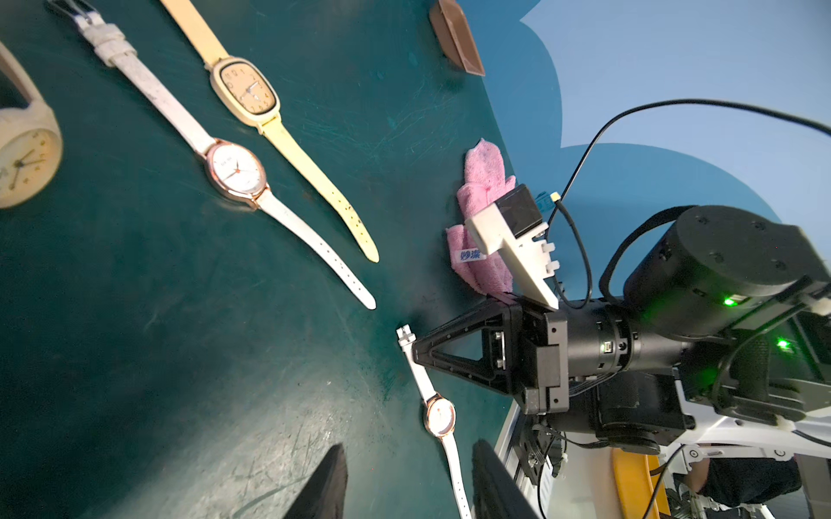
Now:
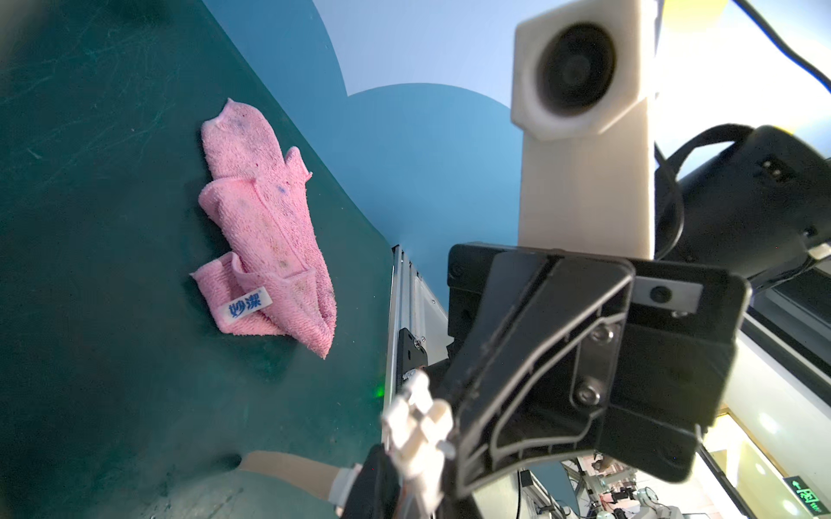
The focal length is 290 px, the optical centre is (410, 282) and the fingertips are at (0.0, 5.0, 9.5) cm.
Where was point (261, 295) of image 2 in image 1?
[480, 252]
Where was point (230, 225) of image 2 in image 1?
[470, 210]
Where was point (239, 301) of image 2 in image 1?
[468, 251]
